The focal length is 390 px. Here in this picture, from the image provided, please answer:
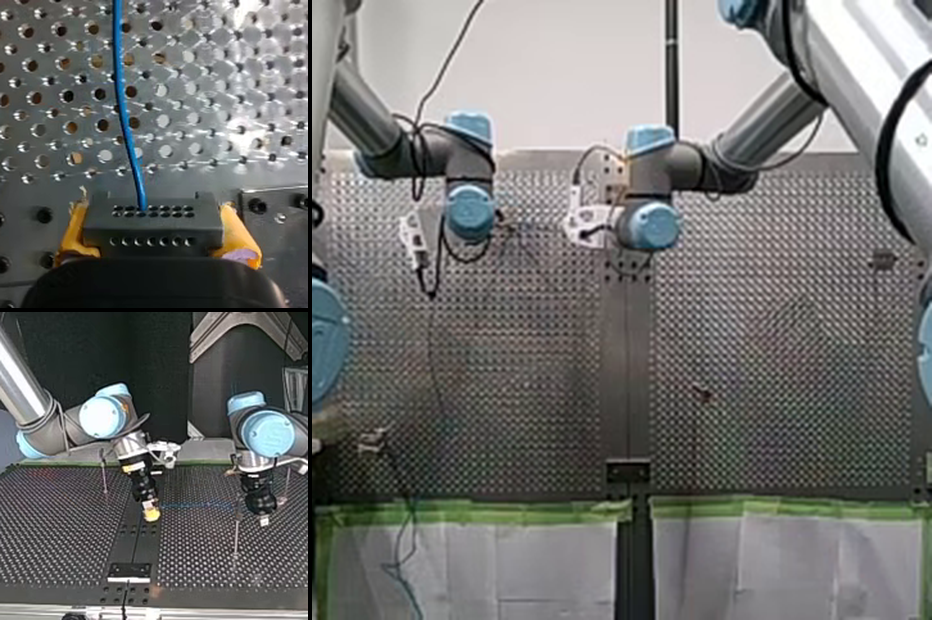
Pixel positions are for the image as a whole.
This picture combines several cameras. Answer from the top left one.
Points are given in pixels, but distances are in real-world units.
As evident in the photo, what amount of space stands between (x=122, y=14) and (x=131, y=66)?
3.1 centimetres

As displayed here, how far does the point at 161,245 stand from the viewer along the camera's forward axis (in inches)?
4.27

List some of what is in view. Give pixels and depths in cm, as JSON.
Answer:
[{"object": "dark connector", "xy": [153, 232], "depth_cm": 10.8}]

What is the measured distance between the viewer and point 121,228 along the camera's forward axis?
0.11 meters

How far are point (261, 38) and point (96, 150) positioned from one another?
5.03 inches

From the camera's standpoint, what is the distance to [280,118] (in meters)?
0.26

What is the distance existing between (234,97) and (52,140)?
0.12 meters

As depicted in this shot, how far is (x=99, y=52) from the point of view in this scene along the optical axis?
0.24 m

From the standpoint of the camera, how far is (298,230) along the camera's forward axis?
261mm

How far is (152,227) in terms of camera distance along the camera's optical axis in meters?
0.11

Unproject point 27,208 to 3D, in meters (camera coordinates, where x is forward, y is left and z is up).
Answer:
(0.247, 0.082, -0.035)

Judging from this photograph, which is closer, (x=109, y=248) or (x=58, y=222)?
(x=109, y=248)

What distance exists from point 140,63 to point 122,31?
0.89 inches

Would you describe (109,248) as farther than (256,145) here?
No

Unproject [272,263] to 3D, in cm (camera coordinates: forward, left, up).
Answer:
(26.2, -8.0, -7.4)

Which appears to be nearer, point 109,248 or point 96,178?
point 109,248

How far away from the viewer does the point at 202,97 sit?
252 millimetres

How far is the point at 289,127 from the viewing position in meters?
0.26
